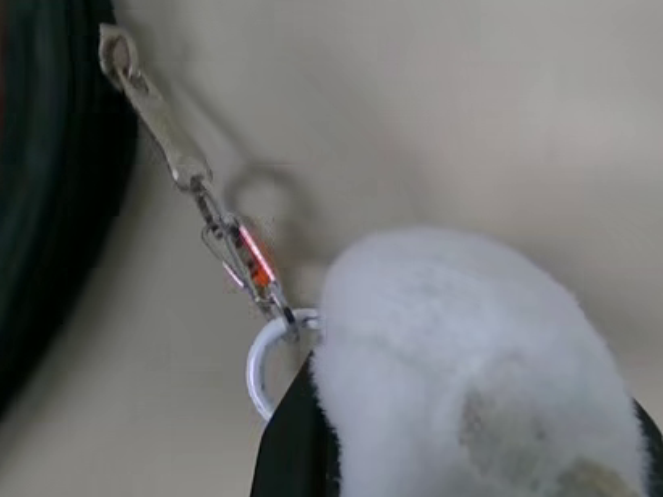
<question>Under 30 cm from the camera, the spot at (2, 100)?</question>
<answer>yep</answer>
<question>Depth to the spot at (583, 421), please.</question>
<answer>6.2 cm from the camera.</answer>
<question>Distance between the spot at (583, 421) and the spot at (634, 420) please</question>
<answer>Close to 0.8 cm.</answer>
